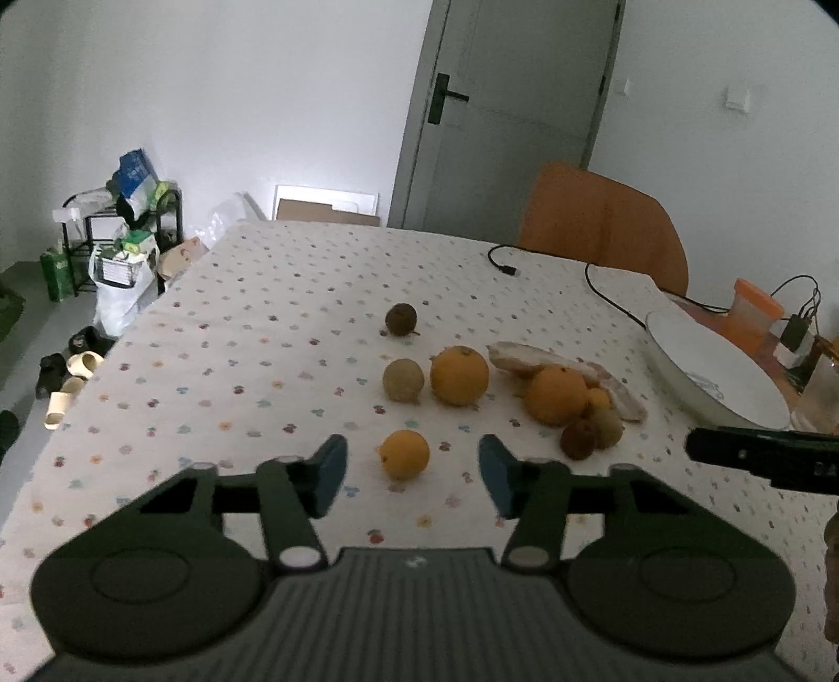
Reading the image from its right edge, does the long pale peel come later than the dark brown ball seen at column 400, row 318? no
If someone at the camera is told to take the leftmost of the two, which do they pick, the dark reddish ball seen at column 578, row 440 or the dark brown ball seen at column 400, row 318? the dark brown ball
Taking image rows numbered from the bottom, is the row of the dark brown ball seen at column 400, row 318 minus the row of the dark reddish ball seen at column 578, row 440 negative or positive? positive
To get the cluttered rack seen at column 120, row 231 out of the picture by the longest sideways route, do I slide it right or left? right
